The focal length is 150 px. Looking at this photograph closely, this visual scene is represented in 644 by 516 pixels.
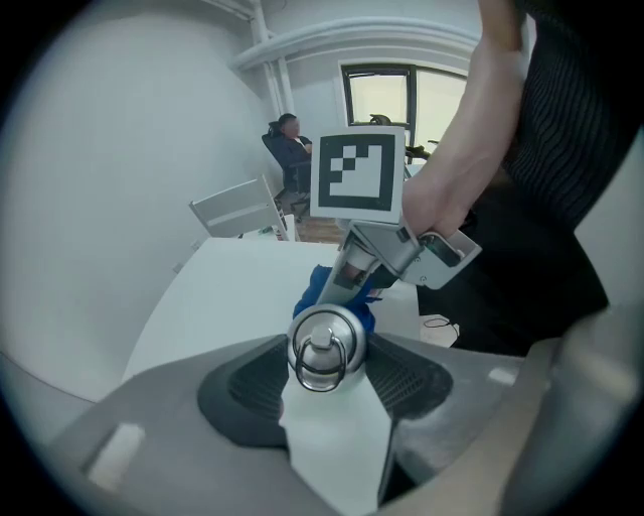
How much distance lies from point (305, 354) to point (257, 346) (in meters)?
0.03

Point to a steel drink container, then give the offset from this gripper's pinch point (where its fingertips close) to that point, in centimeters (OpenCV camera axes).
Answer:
(324, 340), offset (-0.8, -1.3, -4.0)

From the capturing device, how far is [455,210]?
0.11 meters

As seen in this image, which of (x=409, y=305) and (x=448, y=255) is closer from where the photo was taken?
(x=448, y=255)

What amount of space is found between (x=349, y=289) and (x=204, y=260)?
410 millimetres

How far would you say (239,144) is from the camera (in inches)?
52.25

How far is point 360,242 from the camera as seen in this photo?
0.419ft

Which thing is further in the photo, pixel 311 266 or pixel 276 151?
pixel 276 151

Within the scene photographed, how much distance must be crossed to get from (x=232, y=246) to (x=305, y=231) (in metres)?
1.26

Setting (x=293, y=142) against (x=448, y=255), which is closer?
(x=448, y=255)

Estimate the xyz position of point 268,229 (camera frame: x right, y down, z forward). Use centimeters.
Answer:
(-34.2, -18.3, 89.2)

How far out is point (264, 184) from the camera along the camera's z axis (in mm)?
510

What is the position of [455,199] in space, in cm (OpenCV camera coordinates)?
(11.4, -5.2, 10.2)

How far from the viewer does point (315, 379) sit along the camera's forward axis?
0.220ft

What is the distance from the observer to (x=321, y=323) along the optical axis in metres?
0.08

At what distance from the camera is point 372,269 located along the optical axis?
138 millimetres

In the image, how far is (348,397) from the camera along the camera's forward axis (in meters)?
0.15

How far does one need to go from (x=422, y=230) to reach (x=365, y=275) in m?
0.06
